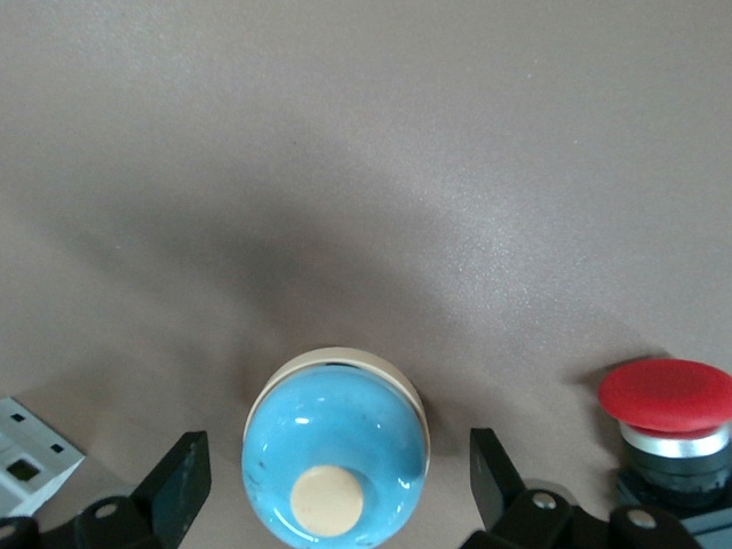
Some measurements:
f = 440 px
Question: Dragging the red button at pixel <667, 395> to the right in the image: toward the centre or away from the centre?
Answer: Away from the centre

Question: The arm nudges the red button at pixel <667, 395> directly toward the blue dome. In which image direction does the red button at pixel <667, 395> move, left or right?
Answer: Left

